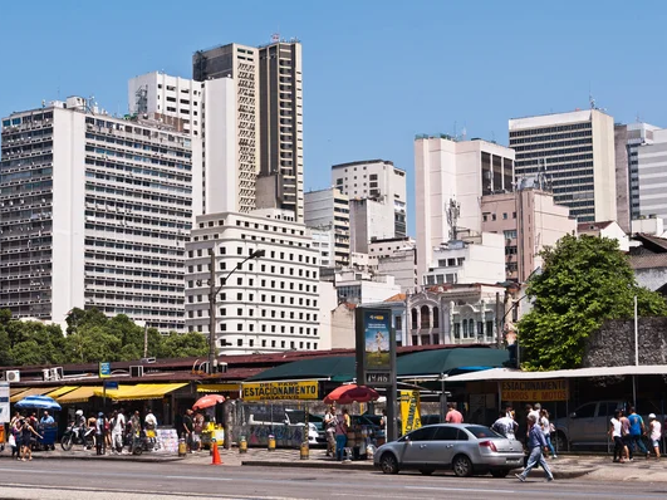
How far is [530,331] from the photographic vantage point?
172ft

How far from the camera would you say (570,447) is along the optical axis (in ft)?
137

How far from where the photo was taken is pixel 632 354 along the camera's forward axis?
44.3 meters

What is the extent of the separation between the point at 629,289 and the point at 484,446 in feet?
81.8

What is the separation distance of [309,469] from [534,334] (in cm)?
1638

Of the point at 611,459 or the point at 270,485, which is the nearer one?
the point at 270,485

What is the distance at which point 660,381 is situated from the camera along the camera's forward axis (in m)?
40.9

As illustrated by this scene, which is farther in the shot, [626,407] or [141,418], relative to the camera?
[141,418]

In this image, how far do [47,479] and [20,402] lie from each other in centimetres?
2559

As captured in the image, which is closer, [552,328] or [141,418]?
[552,328]

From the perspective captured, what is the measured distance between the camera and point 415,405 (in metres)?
44.8

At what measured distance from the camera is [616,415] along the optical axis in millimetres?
38742

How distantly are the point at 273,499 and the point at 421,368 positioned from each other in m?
25.0

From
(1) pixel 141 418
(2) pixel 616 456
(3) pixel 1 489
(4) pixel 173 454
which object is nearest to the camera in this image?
(3) pixel 1 489

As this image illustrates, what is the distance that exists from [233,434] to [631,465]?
848 inches

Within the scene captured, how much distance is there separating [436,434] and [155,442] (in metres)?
19.2

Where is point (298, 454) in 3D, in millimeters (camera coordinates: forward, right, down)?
(46737, -1339, 7771)

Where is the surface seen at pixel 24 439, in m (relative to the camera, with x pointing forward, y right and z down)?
(46.98, -11.86, 7.25)

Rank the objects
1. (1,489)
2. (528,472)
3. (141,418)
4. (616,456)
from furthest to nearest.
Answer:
(141,418)
(616,456)
(528,472)
(1,489)

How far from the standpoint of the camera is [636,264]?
2713 inches

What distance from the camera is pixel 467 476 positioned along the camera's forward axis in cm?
3299

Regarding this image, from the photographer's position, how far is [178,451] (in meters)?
47.2

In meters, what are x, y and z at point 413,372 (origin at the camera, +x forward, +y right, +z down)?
(47.89, 3.13, 4.77)
